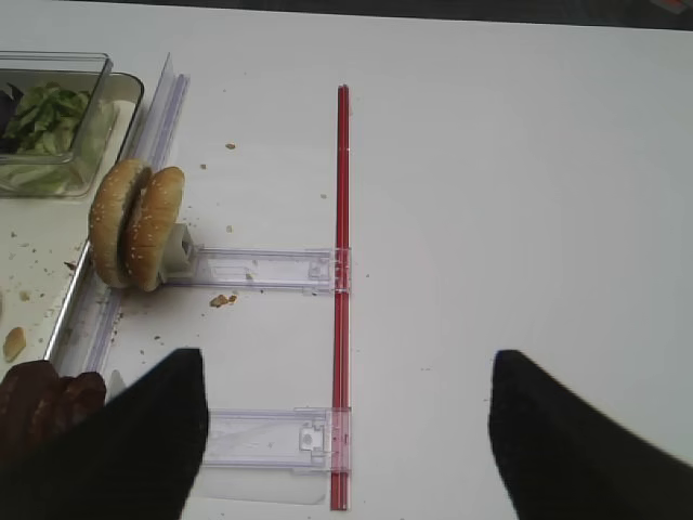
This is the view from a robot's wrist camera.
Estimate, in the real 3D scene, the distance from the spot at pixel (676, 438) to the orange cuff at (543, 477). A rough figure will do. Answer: Not found
